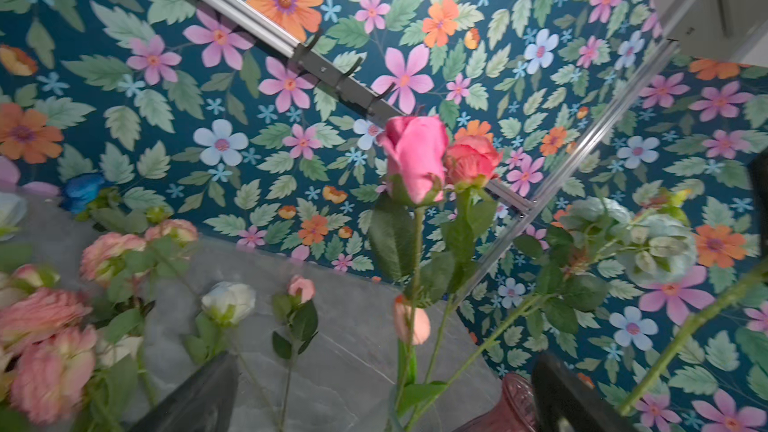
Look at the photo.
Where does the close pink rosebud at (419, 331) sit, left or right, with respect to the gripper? The close pink rosebud at (419, 331)? right.
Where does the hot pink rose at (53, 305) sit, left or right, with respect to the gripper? The hot pink rose at (53, 305)? left.
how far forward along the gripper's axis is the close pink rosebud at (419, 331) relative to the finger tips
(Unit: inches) Looks like 5.0 inches.
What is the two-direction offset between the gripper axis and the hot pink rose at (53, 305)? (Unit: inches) Shift 13.1 inches left and 5.3 inches down.
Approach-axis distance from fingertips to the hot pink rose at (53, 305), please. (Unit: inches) 6.1 inches.
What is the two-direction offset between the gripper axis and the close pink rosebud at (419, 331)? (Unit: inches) It's 1.1 inches right and 5.3 inches down.
